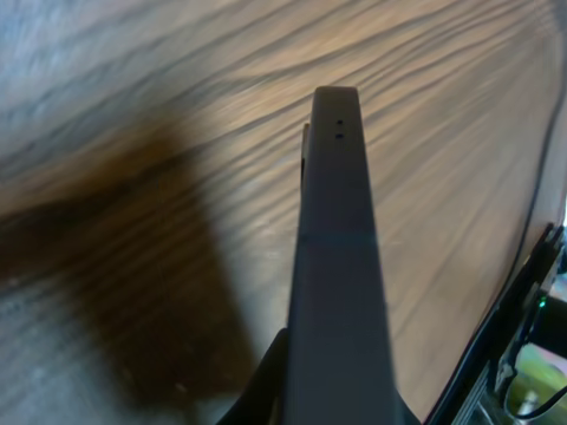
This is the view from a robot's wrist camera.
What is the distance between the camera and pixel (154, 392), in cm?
12.4
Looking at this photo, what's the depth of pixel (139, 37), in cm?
9.2
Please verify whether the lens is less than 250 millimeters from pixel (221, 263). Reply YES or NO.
YES
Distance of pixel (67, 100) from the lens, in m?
0.086
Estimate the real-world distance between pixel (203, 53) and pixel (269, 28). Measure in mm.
24
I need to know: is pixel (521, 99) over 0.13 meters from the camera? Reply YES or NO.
YES
